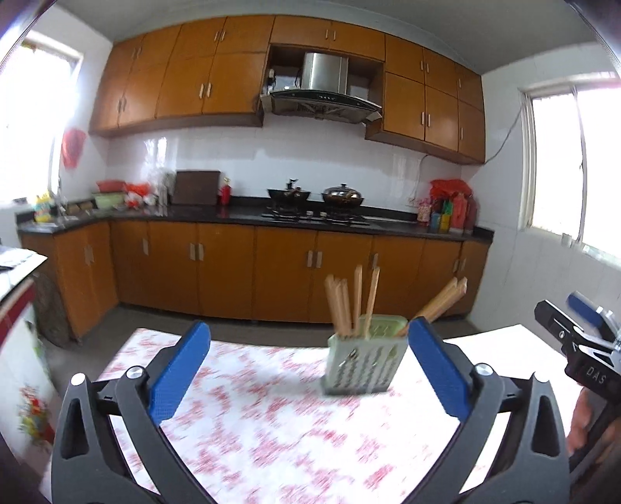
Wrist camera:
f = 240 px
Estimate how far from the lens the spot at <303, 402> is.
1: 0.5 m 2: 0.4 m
2: 0.4 m
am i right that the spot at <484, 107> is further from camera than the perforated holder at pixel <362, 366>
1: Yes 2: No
1: Yes
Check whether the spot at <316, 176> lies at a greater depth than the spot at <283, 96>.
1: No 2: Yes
2: Yes
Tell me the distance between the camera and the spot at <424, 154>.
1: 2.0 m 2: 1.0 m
1: 2.0 m
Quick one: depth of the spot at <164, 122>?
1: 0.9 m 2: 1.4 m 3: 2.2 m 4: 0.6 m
2: 1.4 m
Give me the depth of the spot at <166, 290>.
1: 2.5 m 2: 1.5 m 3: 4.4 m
2: 1.5 m
